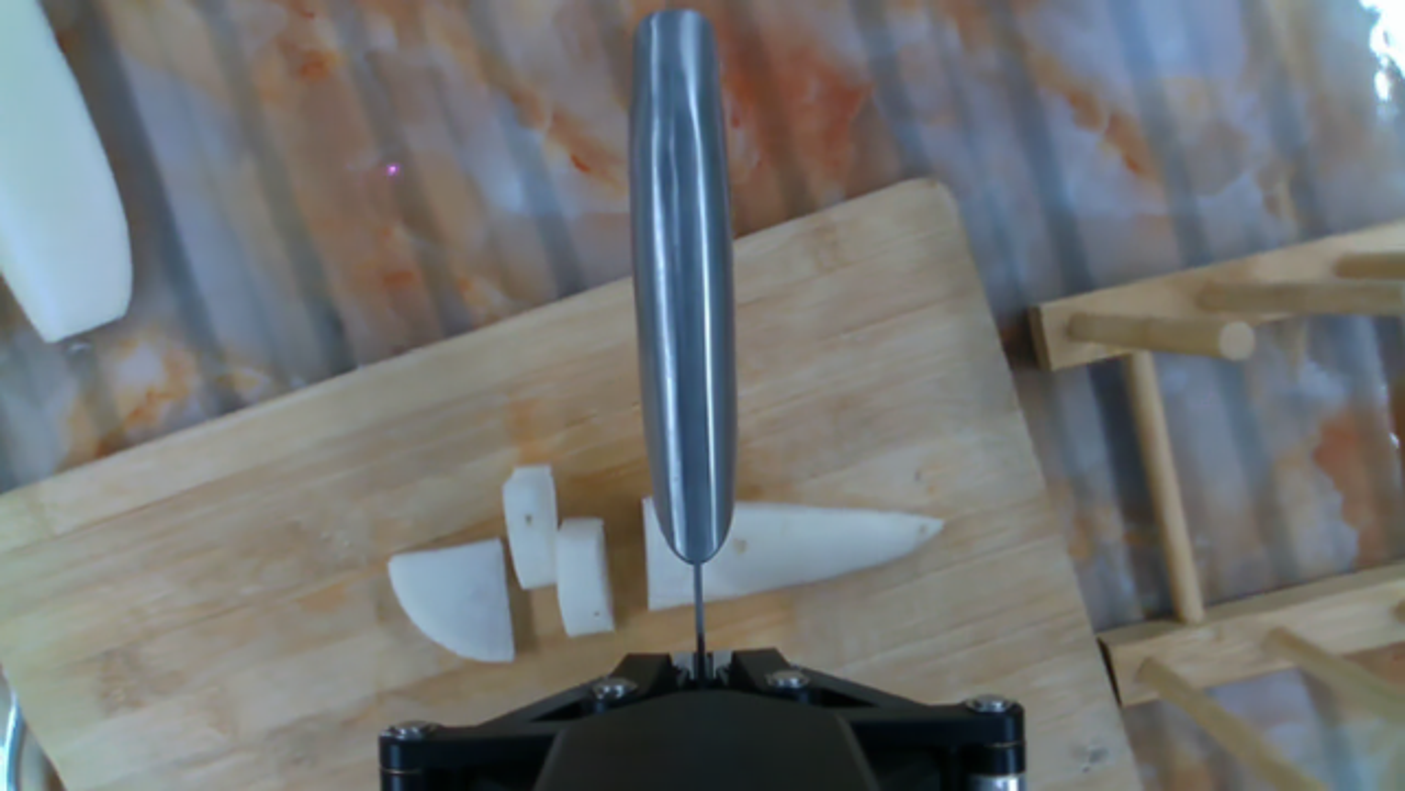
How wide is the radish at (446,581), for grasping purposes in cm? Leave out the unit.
3.0
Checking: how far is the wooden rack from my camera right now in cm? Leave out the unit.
31.5
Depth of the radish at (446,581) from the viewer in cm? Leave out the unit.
31.2
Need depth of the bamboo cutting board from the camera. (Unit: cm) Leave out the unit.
32.3
